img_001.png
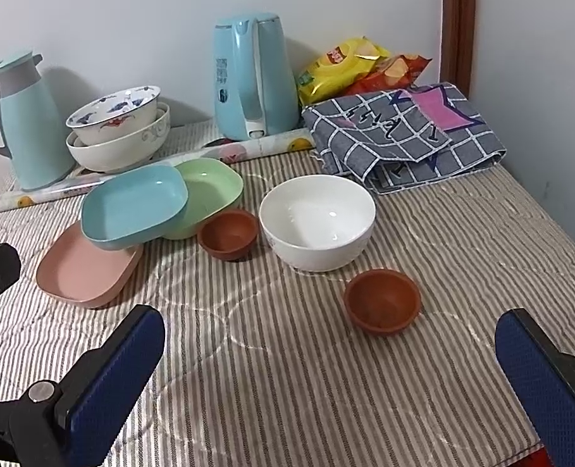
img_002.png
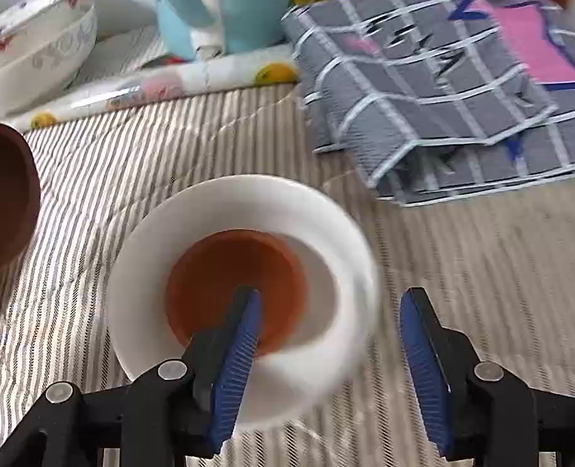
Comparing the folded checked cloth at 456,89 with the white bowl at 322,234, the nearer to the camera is the white bowl.
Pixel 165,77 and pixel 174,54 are 2.7 inches apart.
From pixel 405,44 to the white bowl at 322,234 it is 7.2 inches.
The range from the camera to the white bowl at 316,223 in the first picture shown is 17.8 inches.
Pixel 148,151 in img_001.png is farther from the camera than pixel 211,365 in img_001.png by 9.8 inches.
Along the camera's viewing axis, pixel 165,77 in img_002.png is 12.6 inches out.
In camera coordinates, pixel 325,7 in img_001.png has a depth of 25.7 inches.
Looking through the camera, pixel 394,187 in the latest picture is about 9.7 inches away.
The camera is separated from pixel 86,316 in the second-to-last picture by 15.9 inches.
